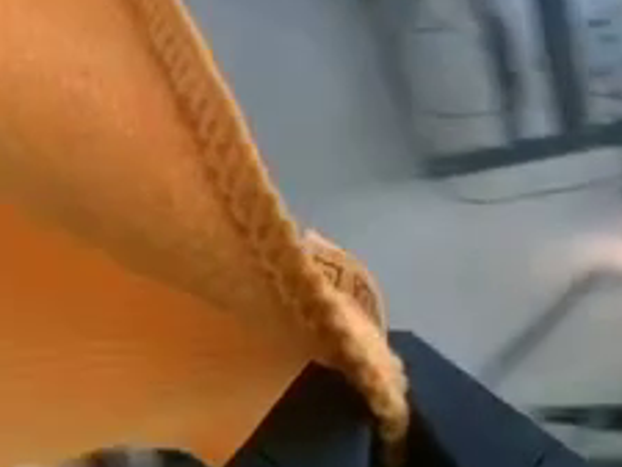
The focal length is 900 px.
> distance camera the point at (606, 327)
I need it in m.
4.14 m.
> Camera distance of the point at (432, 45) (m)?
3.42 m.
> What is the depth value of the point at (534, 266) (m)?
4.02 m.
> Tell me the distance between the point at (534, 266) and the point at (501, 341). I need it in m.
0.58 m.
